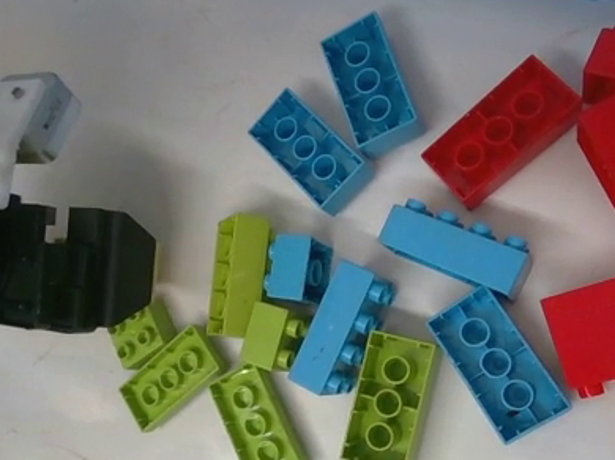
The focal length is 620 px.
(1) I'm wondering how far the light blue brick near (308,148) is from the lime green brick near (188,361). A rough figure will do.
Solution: 13 centimetres
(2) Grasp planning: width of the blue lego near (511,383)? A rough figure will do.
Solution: 3 centimetres
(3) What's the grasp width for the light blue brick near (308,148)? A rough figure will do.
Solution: 3 centimetres
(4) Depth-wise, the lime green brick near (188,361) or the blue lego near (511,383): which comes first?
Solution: the blue lego
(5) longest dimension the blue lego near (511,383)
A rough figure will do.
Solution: 6 centimetres
